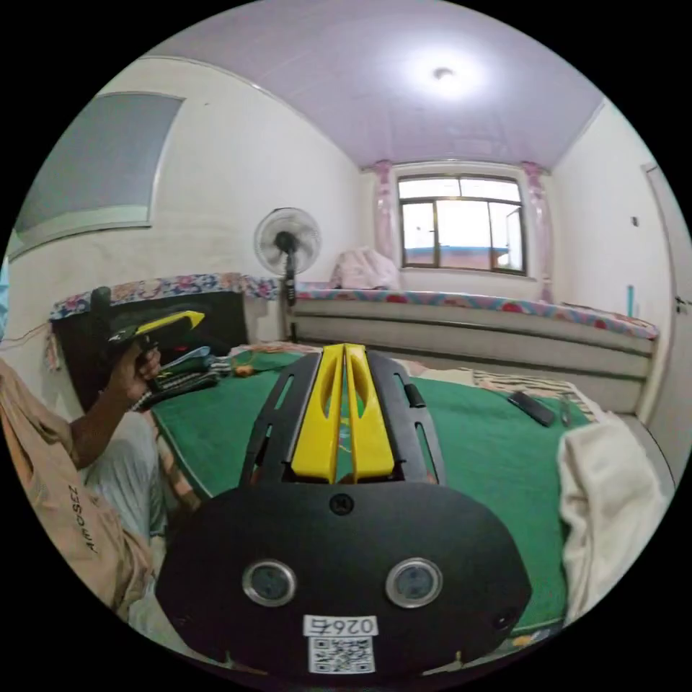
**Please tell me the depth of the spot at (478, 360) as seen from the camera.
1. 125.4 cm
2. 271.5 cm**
1.

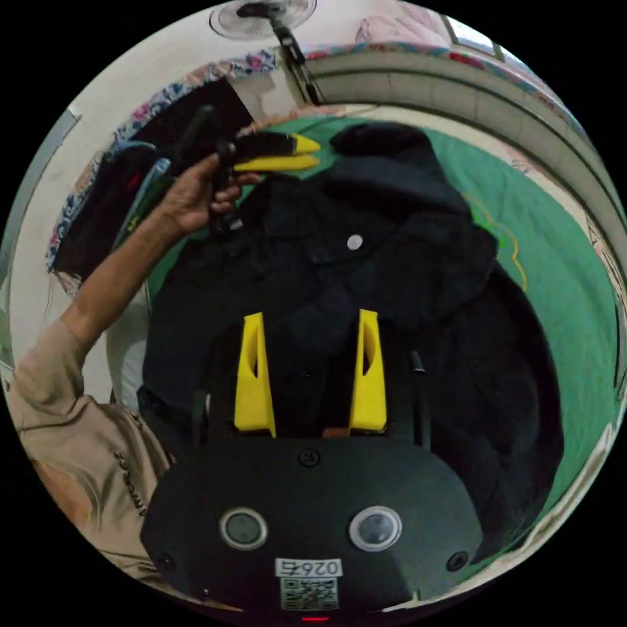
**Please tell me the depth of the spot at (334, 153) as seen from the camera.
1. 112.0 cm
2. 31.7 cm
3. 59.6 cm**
2.

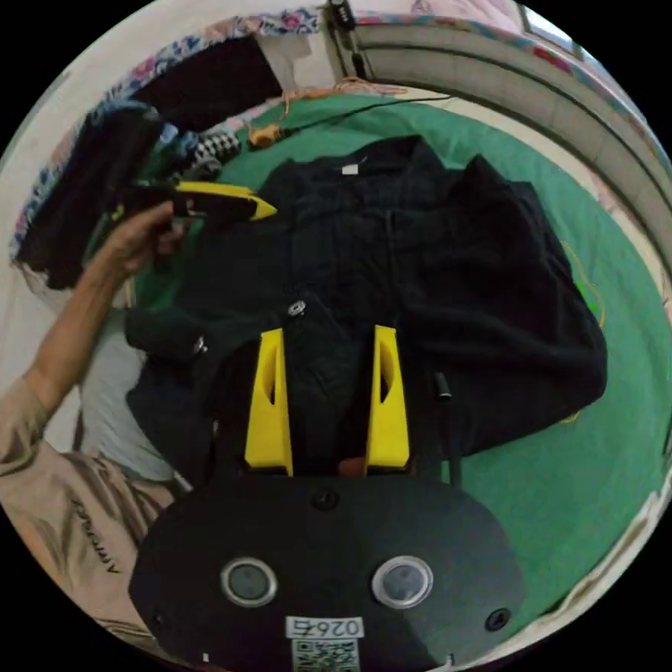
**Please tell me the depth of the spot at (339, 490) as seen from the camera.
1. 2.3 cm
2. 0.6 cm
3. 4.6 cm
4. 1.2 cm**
3.

